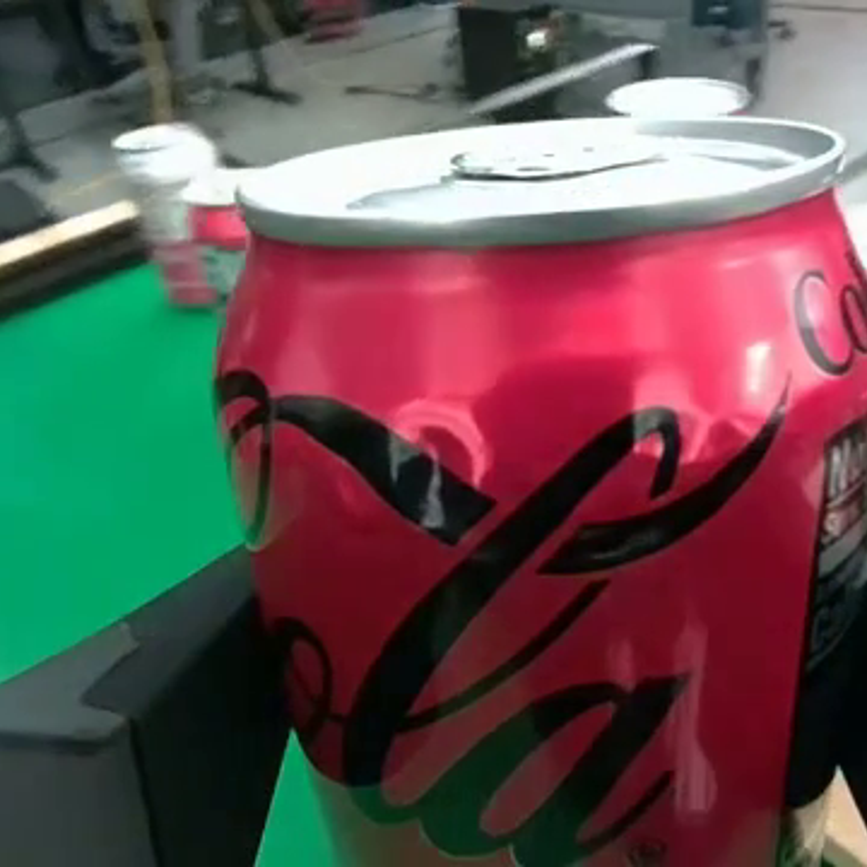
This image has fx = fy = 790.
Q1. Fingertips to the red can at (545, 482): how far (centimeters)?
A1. 5.3 cm away.

